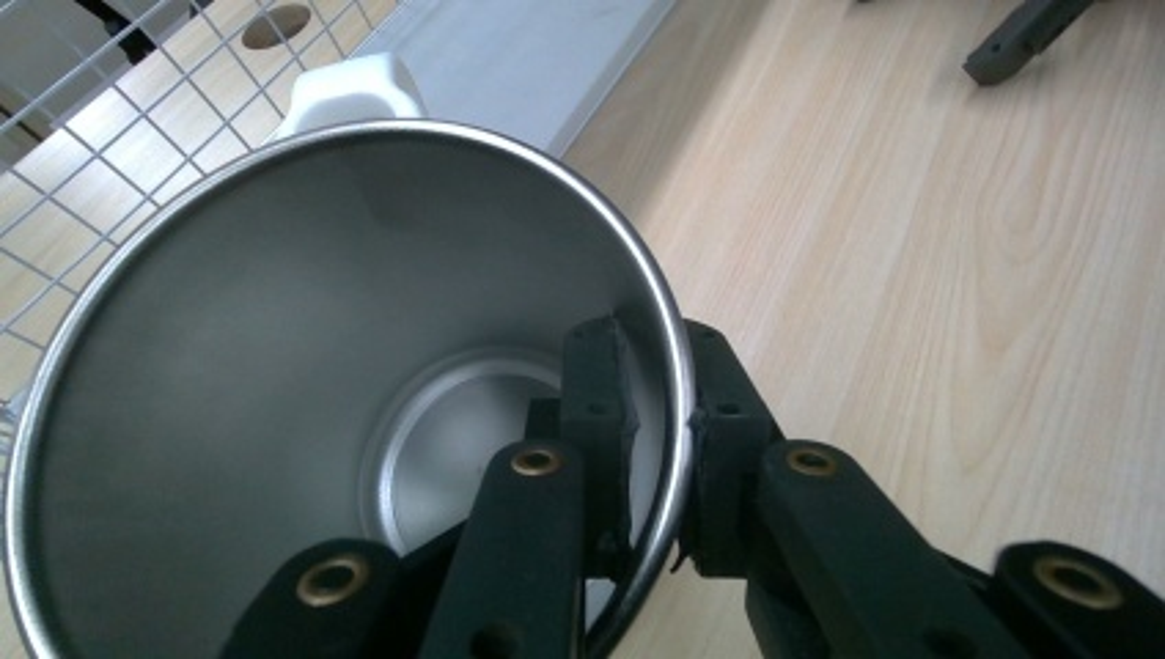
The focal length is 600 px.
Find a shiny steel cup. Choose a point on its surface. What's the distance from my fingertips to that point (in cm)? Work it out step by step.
Where the fingertips would meet: at (633, 369), depth ≈ 11.4 cm
Shiny steel cup: at (300, 358), depth ≈ 15.6 cm
Forward = object depth - fingertip depth = 15.6 - 11.4 = 4.2 cm
Right of the fingertips ≈ -8.4 cm
Down from the fingertips ≈ 0.0 cm
Total distance = √(forward² + right² + down²) = √(4.2² + (-8.4)² + 0.0²) = 9.4 cm
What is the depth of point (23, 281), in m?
0.304
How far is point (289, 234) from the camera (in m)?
0.135
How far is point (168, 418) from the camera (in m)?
0.123
